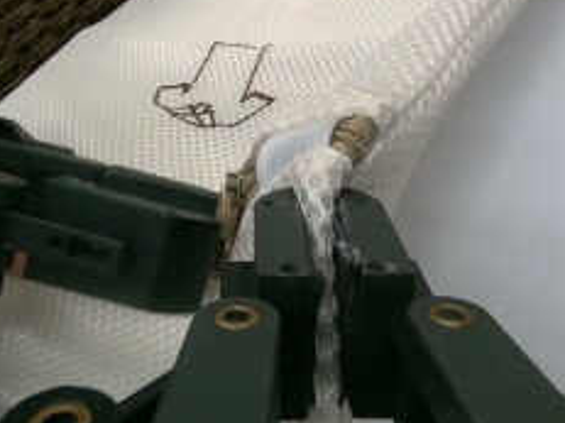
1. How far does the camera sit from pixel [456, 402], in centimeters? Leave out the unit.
5.6
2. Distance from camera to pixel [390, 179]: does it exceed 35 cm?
nope
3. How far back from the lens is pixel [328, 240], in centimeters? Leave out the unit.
9.4
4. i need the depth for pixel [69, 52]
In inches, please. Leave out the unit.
11.9
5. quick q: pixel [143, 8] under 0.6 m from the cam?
yep
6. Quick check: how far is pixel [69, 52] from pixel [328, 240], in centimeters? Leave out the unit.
26.2
